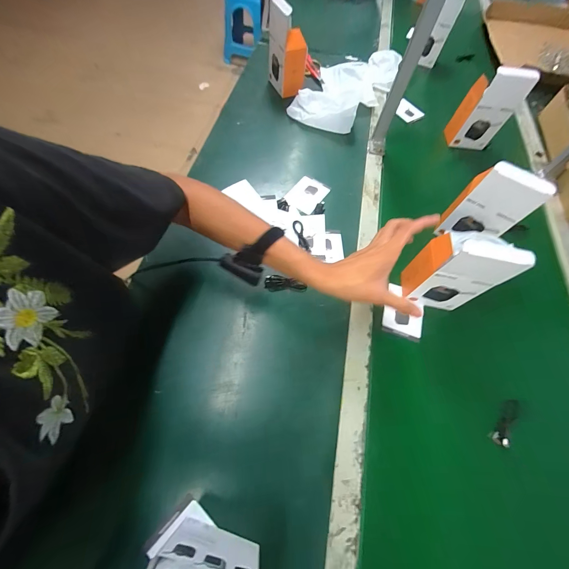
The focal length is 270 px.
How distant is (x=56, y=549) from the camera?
307mm

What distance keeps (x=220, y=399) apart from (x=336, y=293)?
0.768 feet

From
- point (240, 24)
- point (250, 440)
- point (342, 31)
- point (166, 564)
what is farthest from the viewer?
point (240, 24)

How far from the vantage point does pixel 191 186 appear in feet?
1.20

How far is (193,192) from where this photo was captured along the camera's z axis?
36.3cm

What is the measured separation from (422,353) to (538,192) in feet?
1.11

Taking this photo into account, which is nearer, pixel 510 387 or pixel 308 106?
pixel 510 387

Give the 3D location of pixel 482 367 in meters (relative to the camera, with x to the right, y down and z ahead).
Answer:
(0.373, 0.156, 0.503)

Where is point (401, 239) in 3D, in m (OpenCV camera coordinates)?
(0.159, -0.061, 0.363)

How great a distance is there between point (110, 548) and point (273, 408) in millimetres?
242

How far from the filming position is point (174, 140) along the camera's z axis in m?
1.81

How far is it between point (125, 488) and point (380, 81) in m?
1.09

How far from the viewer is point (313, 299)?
0.48m

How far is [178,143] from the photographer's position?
1.81m

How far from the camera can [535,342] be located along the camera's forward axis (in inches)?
18.82

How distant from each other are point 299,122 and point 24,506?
842mm

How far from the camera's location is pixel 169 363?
0.41m

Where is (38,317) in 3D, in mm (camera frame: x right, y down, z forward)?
(-178, 24, 193)

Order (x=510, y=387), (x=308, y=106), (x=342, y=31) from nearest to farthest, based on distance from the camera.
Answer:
(x=510, y=387)
(x=308, y=106)
(x=342, y=31)

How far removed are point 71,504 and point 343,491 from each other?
35.0cm

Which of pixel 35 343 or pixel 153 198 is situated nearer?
pixel 35 343

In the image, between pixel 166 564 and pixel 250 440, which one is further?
pixel 250 440

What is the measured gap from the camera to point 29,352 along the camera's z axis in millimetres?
188
